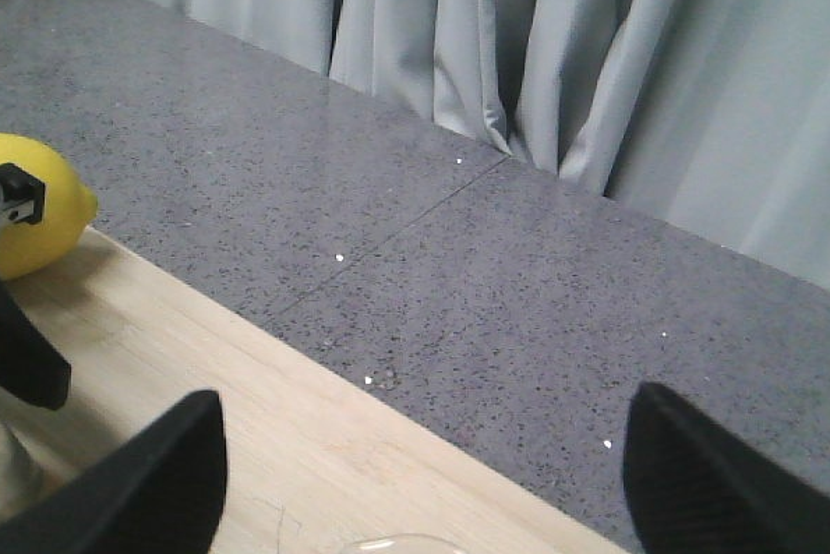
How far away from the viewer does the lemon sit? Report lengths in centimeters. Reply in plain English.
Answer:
As far as I can tell, the lemon is 29.9 cm from the camera.
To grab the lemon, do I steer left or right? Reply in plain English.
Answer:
The side of the gripper that the lemon is on is the left.
